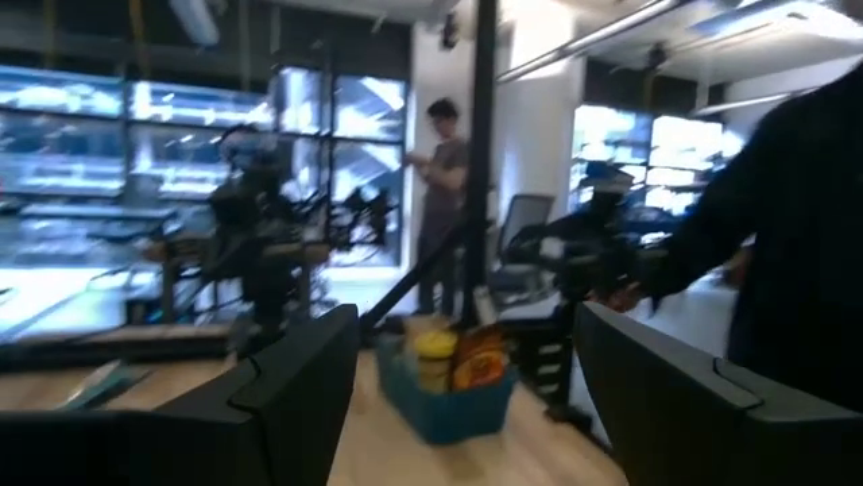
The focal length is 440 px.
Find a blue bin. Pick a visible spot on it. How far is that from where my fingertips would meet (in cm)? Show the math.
Where the fingertips would meet: at (474, 323), depth ≈ 11.0 cm
Blue bin: at (451, 417), depth ≈ 48.1 cm
Ahead = object depth − fingertip depth = 48.1 − 11.0 = 37.1 cm
Right of the fingertips ≈ 0.8 cm
Down from the fingertips ≈ 16.9 cm
Total distance = √(ahead² + right² + down²) = √(37.1² + 0.8² + 16.9²) = 40.8 cm
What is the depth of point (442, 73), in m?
4.583
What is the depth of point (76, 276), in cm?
388.2
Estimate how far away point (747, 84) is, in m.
5.014
